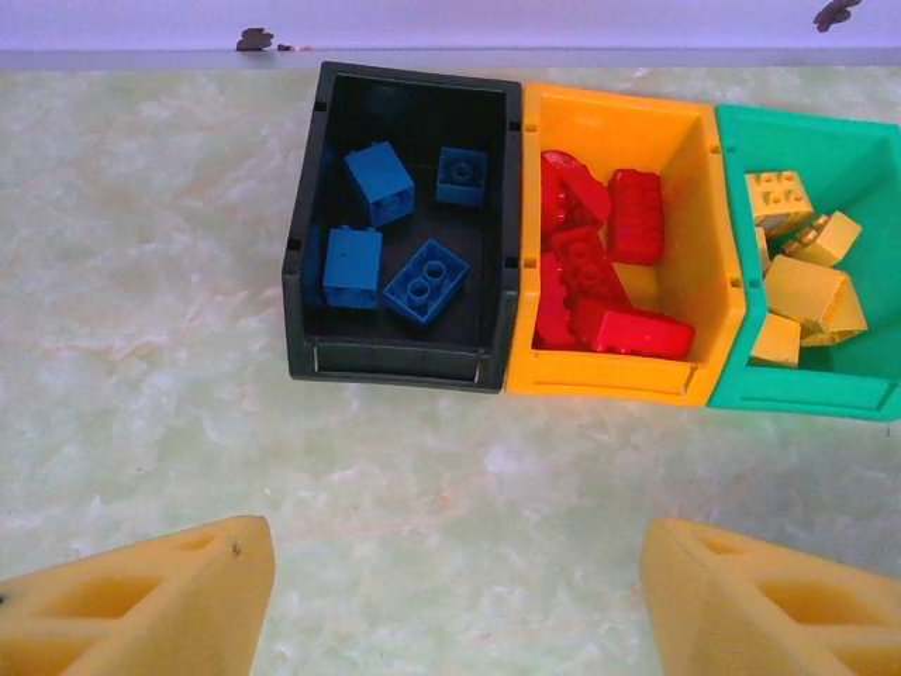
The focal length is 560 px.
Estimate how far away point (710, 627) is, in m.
0.07
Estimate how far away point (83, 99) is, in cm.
39.4
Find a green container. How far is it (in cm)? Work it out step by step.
Position in the image: (846, 161)
Edges: (805, 411), (812, 117)
Span in the image = sqrt((812 - 805)**2 + (411 - 117)**2) = 294 px
Actual span ~ 18.2 cm
Depth = focal length * actual span / span in the image = 560 * 18.2 / 294 = 34.7 cm
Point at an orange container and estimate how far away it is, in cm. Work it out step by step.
Position in the image: (611, 133)
Edges: (621, 398), (641, 98)
Span in the image = sqrt((641 - 621)**2 + (398 - 98)**2) = 301 px
Actual span ~ 18.2 cm
Depth = focal length * actual span / span in the image = 560 * 18.2 / 301 = 33.9 cm
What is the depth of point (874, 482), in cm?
34.7
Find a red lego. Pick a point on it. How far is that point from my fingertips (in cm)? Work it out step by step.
Where the fingertips would meet: pixel (456, 510), depth ~ 9.5 cm
Red lego: pixel (637, 217), depth ~ 36.9 cm
Forward = object depth - fingertip depth = 36.9 - 9.5 = 27.4 cm
Right of the fingertips ~ 12.4 cm
Down from the fingertips ~ -11.0 cm
Total distance = sqrt(forward**2 + right**2 + down**2) = sqrt(27.4**2 + 12.4**2 + (-11.0)**2) = 32.0 cm
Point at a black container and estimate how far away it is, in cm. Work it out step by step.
Position in the image: (420, 111)
Edges: (394, 381), (414, 72)
Span in the image = sqrt((414 - 394)**2 + (381 - 72)**2) = 310 px
Actual span ~ 18.2 cm
Depth = focal length * actual span / span in the image = 560 * 18.2 / 310 = 32.9 cm
